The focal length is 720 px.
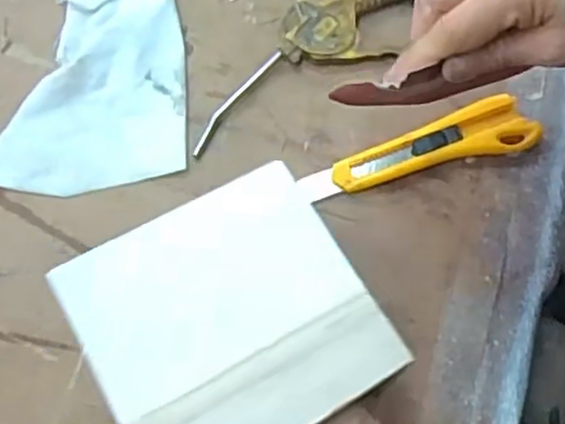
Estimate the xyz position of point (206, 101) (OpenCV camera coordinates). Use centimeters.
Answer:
(-5.5, -8.1, 52.6)

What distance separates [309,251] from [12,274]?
9.82 inches

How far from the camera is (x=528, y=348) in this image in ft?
1.492

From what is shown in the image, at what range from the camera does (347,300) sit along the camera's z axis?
1.092ft

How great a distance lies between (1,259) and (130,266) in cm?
21.1

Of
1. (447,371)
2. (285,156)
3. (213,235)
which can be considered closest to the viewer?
(213,235)

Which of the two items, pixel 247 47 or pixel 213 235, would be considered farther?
pixel 247 47

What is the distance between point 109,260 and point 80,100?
0.229 metres

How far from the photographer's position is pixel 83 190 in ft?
1.688

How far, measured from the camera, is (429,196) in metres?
0.492

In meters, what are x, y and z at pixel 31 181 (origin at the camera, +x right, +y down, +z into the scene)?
(-0.173, -0.022, 0.519)

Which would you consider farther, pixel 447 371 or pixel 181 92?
pixel 181 92

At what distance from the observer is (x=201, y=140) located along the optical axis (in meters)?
0.515

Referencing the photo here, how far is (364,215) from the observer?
491 millimetres

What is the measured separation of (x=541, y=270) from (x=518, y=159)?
0.079m

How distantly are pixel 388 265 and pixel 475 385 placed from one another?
93 mm

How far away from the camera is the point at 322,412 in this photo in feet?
1.022

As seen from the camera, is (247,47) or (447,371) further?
(247,47)

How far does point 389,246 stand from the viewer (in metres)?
0.484

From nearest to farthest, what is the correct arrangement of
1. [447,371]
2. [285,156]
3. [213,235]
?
[213,235]
[447,371]
[285,156]

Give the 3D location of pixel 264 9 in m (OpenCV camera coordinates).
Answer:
(-0.014, -0.156, 0.547)

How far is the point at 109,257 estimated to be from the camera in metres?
0.334
